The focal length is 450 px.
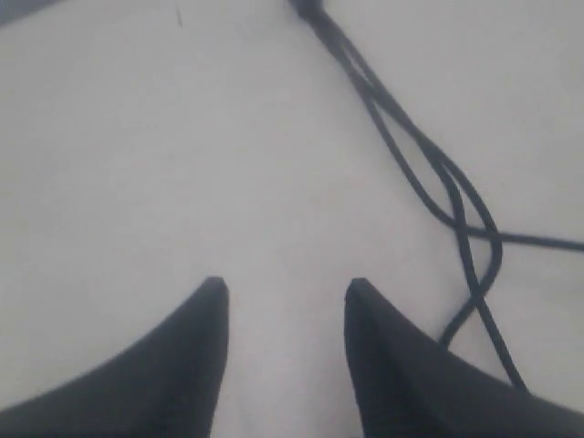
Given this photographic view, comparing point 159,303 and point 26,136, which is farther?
point 26,136

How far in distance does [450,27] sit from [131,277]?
0.36 metres

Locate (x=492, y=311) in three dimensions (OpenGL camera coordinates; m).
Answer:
(0.145, -0.081, -0.324)

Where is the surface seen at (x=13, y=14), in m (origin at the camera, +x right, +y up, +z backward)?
(-0.303, 0.202, -0.495)

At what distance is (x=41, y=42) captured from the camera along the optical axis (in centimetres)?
47.6

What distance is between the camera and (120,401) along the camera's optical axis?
0.197 ft

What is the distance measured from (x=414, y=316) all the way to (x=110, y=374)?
29.1cm

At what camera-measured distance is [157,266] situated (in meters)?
0.36

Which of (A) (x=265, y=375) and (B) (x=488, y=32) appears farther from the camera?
(B) (x=488, y=32)

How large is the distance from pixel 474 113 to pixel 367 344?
340 millimetres

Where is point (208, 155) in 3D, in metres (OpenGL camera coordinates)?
(-0.073, 0.039, -0.401)

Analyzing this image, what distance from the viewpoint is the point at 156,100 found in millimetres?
431

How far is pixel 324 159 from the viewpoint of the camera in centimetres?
38.7

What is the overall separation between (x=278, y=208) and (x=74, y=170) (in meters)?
0.19

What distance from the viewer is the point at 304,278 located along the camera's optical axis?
0.35 metres

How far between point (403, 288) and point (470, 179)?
0.11 m

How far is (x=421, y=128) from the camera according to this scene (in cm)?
38.7

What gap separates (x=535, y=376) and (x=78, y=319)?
335 millimetres

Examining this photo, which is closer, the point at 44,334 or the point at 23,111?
the point at 44,334

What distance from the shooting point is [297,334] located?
1.092 ft

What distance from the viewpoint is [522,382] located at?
303mm
